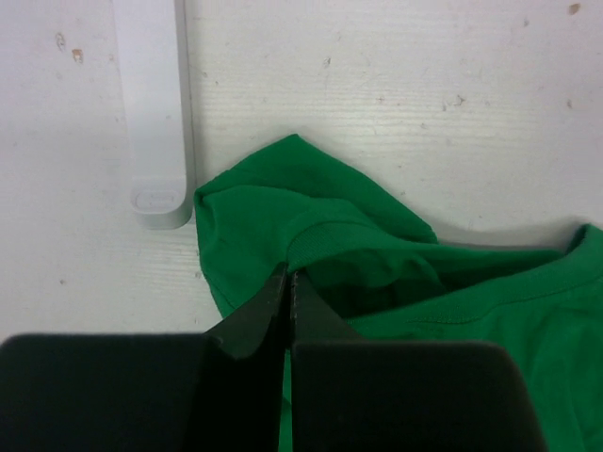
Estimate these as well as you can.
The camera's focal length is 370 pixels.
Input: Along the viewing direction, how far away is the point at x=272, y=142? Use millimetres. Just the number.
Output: 205
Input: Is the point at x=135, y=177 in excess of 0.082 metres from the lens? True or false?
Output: True.
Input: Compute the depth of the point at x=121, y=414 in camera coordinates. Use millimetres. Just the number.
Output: 31
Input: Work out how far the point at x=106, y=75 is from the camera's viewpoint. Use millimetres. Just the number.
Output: 198
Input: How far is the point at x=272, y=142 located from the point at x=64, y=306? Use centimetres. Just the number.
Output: 16.6
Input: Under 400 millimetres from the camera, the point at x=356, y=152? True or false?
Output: True.
